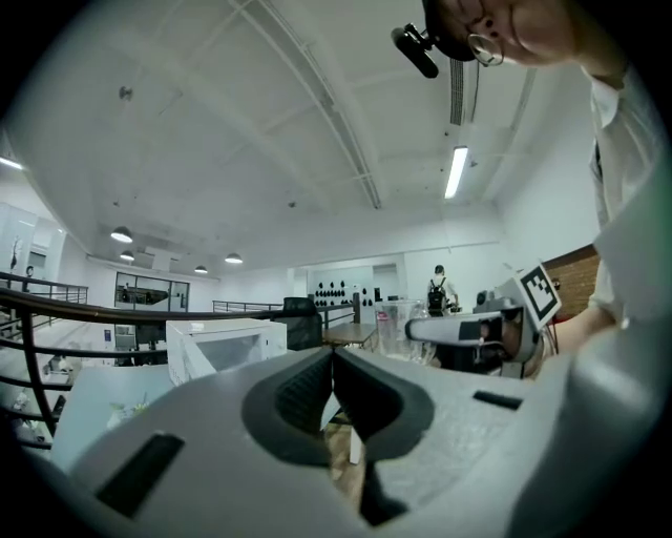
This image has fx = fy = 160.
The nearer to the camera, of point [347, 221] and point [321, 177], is point [321, 177].
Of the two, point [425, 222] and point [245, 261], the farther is point [245, 261].
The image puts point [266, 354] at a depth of 1.9 feet.
